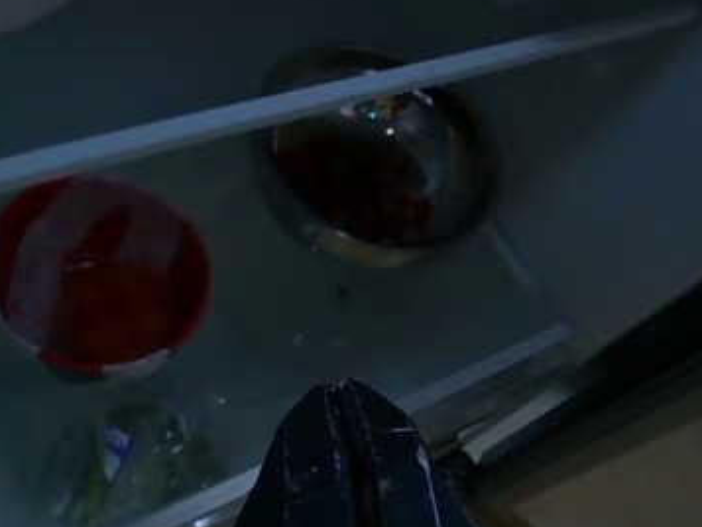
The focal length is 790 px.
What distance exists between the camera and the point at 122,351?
16.87 inches

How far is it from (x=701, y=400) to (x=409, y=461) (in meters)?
0.484

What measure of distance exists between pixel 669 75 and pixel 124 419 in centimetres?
38.0

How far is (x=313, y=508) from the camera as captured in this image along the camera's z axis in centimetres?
7.8

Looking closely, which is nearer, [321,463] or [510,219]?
[321,463]

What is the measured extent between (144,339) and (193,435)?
101 mm

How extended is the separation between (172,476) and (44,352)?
0.146 meters

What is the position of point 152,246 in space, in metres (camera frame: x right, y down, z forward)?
(-0.116, -0.010, 0.453)

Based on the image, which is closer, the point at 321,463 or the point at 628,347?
the point at 321,463

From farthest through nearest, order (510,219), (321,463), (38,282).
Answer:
1. (510,219)
2. (38,282)
3. (321,463)

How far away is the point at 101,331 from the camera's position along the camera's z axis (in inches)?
17.04

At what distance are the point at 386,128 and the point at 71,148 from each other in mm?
327

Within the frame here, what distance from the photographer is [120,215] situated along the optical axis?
0.450m

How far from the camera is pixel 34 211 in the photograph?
423 mm

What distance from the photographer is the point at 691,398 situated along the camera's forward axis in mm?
516

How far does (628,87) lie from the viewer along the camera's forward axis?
481mm

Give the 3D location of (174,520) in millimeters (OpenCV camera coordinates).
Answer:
(-101, 146, 435)

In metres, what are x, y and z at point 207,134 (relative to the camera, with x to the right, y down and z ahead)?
(-0.049, -0.044, 0.267)

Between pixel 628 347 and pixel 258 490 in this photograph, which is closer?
pixel 258 490

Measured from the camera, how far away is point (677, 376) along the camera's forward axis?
0.521 meters

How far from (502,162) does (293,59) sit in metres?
0.178

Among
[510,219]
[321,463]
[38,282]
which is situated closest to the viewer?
[321,463]

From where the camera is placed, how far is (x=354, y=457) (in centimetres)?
8.6
